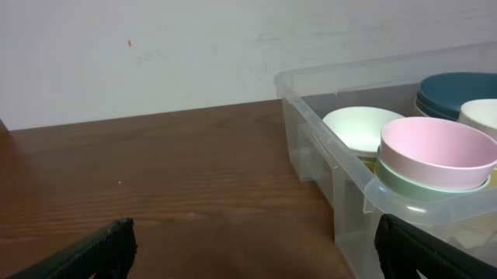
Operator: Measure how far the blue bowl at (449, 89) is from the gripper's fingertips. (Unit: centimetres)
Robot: 41.3 cm.
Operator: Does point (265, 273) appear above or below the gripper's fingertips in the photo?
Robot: Below.
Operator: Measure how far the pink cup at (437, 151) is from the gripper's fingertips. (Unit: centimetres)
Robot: 19.2 cm.
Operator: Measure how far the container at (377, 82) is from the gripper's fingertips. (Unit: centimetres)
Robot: 37.6 cm.
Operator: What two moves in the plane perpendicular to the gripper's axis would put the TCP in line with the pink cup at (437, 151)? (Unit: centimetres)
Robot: Right: 15.5 cm, down: 2.7 cm.
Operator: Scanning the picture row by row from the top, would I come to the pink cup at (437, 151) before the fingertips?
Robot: Yes.
